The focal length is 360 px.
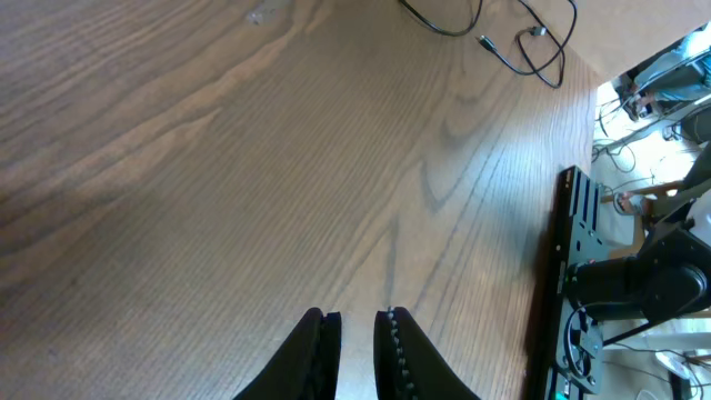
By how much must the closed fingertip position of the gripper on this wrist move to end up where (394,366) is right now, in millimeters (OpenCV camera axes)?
(9, 3, -16)

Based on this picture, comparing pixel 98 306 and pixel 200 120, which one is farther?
pixel 200 120

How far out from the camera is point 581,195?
498 mm

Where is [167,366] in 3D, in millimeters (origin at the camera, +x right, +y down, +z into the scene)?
(-118, 102, 220)

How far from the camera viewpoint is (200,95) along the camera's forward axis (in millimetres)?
295

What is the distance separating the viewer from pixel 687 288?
1.010ft

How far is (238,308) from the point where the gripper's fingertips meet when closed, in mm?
182

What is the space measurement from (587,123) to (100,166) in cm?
71.4

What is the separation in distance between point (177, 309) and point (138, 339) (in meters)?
0.026

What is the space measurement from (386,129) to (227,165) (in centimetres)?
17.4

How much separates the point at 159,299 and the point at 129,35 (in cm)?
20.9

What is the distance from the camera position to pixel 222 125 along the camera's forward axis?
295mm

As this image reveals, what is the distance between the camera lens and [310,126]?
1.110ft

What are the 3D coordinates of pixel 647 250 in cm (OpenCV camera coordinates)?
(27.3, 4.8, 33.8)

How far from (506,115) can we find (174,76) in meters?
0.425

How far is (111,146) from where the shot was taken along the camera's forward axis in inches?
9.78

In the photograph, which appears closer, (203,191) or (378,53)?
(203,191)

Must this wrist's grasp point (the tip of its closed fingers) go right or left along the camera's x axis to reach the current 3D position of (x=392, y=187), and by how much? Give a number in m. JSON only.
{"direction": "right", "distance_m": 0.035}

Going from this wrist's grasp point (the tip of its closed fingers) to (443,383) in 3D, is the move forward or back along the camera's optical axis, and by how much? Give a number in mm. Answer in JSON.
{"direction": "back", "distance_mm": 38}

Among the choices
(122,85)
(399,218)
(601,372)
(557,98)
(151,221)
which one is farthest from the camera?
(557,98)

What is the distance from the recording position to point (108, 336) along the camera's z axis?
211 millimetres

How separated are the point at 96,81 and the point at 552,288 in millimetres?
478

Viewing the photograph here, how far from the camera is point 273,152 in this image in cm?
30.9

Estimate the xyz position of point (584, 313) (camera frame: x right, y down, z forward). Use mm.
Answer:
(249, 125, 393)

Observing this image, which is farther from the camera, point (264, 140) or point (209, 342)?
point (264, 140)

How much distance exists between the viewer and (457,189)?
40.8 cm

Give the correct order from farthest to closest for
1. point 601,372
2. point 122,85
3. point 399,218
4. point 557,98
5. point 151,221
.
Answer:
point 557,98, point 601,372, point 399,218, point 122,85, point 151,221
